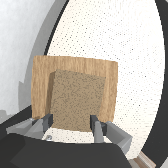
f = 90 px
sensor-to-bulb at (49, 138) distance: 32.6 cm
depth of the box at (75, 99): 31.4 cm
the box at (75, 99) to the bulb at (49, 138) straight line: 21.3 cm
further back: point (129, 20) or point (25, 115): point (25, 115)
